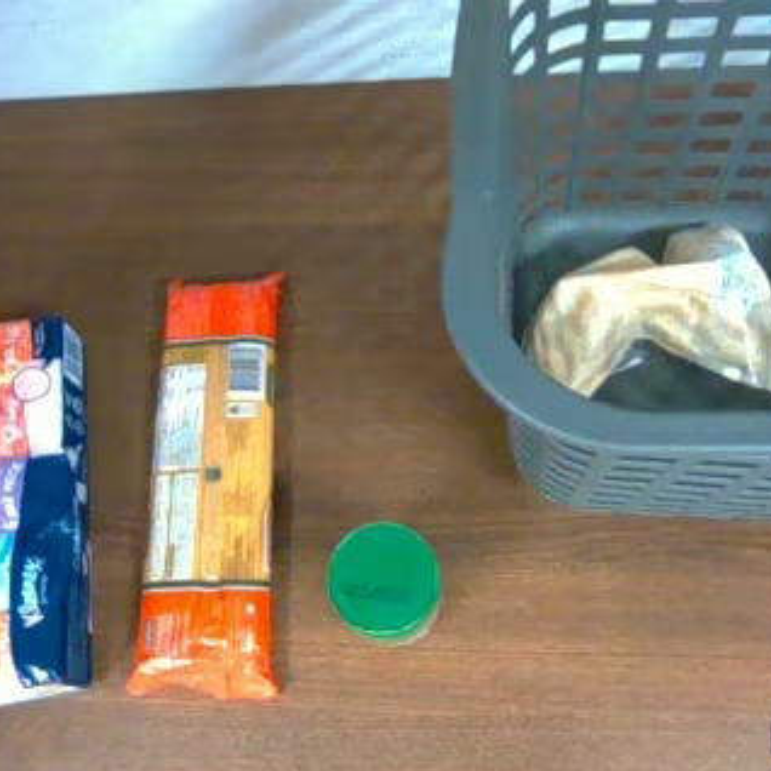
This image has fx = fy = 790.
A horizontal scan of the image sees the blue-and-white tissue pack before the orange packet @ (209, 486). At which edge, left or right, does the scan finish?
right

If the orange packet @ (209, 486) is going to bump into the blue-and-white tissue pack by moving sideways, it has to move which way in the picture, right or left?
left

